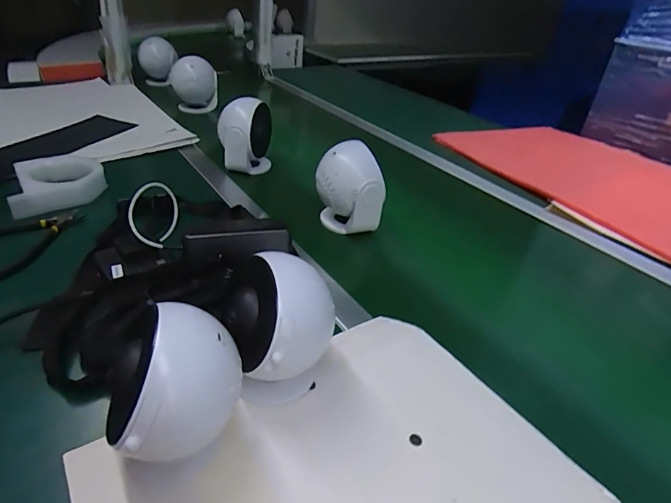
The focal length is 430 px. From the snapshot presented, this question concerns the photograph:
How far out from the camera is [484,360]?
1.376 m

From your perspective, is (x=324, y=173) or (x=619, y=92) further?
(x=619, y=92)

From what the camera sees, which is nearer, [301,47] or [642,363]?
[642,363]

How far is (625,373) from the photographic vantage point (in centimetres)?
117.5

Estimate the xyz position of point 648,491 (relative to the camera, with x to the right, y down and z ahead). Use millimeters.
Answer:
(710, 548, 1065)

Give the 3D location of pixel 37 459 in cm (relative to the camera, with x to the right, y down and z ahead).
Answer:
(-23.5, 16.4, 32.1)

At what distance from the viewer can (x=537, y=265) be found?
130.1 centimetres

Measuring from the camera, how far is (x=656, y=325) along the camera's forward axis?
1137 millimetres

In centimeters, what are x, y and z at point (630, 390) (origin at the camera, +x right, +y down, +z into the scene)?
(73.0, 34.7, 115.9)

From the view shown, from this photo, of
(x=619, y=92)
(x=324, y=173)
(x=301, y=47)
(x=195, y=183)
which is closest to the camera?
(x=324, y=173)

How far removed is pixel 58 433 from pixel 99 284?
0.522 feet

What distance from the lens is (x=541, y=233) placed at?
1.273m

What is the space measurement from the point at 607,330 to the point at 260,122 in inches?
41.40

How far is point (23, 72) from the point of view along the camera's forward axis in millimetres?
1221

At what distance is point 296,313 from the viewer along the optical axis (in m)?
0.338

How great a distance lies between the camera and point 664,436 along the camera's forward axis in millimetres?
1085

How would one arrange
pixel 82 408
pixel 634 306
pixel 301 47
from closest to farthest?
pixel 82 408 < pixel 634 306 < pixel 301 47

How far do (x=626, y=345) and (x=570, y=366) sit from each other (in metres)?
0.147

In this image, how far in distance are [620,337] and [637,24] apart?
0.739 m

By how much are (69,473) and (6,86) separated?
45.39 inches

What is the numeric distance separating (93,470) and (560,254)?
4.086ft

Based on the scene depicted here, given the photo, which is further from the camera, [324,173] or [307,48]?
[307,48]

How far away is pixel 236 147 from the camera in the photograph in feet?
2.477
